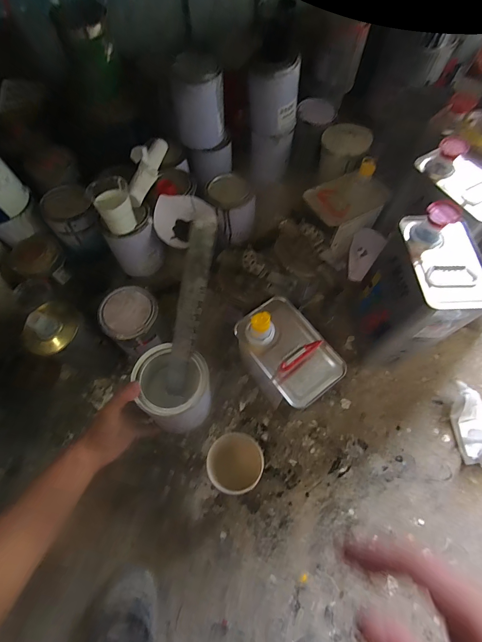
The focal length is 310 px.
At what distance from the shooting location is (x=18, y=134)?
0.65 metres

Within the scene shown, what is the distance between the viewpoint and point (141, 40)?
0.74m

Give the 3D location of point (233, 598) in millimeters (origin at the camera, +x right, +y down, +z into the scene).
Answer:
(-12, 448, 496)

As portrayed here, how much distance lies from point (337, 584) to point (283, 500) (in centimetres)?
14.4

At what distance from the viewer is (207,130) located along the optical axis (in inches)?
25.47

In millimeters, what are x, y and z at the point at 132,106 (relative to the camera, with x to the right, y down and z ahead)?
(-243, -481, 687)

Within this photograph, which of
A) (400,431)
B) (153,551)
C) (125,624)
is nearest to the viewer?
(125,624)

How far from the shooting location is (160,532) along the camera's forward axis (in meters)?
0.53

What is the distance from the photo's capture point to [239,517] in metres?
0.54

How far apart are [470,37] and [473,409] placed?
94.0 centimetres

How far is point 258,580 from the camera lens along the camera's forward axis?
50.6cm

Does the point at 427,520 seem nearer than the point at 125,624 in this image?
No

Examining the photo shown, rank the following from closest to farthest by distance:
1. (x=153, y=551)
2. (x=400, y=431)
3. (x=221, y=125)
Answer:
(x=153, y=551), (x=400, y=431), (x=221, y=125)

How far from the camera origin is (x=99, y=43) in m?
0.56

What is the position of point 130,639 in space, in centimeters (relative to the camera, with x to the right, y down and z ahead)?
(-15.5, 45.1, 43.4)

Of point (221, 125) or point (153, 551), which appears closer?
point (153, 551)

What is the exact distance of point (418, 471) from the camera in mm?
569

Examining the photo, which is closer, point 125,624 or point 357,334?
point 125,624

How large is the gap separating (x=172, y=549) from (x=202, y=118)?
808 mm

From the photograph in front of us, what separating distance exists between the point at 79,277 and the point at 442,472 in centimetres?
81.9

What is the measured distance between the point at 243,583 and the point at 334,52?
1.06 meters

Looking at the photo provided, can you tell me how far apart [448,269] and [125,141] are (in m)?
0.71

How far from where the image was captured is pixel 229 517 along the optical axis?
537mm
